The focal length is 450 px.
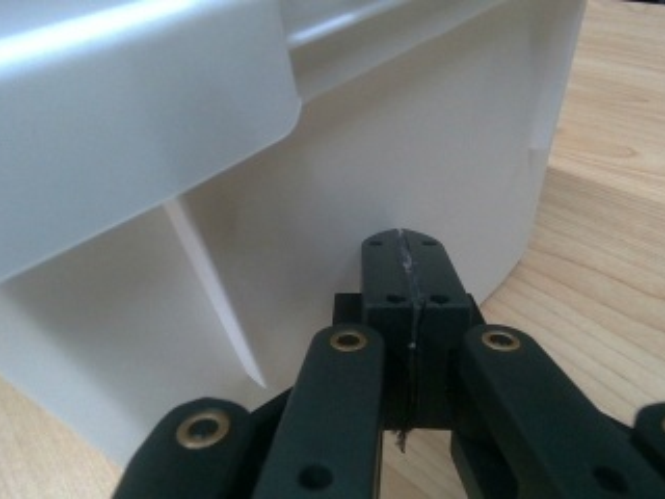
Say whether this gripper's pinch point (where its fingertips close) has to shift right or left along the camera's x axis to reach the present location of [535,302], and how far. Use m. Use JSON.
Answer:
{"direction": "right", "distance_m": 0.066}

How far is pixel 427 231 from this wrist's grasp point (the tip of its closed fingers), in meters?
0.017

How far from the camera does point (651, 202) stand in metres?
0.205

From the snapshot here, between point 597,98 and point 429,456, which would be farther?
point 597,98

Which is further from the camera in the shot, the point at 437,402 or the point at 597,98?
the point at 597,98

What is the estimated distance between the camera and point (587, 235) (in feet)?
0.643

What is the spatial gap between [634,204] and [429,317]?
185 millimetres

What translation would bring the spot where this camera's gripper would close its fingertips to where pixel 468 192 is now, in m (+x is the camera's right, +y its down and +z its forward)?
(0.025, -0.023, 0.015)

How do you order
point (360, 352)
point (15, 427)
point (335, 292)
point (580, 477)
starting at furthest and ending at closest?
1. point (15, 427)
2. point (335, 292)
3. point (360, 352)
4. point (580, 477)

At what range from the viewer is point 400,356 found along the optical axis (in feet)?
0.258

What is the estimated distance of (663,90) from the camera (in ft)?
0.916

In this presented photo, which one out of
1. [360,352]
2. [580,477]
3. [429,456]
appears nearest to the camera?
[580,477]

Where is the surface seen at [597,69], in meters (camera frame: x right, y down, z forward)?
(0.189, -0.128, 0.312)

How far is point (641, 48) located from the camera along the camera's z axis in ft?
1.072

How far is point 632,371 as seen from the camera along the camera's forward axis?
0.484 feet

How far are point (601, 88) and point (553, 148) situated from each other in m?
0.086

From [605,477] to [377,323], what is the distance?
3.9cm

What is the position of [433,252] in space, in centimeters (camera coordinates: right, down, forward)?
(2.0, 0.1, 9.1)

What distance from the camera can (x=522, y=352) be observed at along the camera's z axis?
67 mm

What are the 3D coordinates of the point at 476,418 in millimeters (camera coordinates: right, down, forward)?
(23, 27, 70)

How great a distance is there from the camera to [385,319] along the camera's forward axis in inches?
3.01

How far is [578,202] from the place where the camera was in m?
0.213

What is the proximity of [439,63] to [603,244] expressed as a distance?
14.9cm

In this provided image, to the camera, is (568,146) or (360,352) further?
(568,146)

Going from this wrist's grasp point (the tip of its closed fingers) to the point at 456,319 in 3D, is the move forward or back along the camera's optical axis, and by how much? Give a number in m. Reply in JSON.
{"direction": "back", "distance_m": 0.036}

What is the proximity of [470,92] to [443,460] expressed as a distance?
0.349 ft

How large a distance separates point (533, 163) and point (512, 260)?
4.4 cm
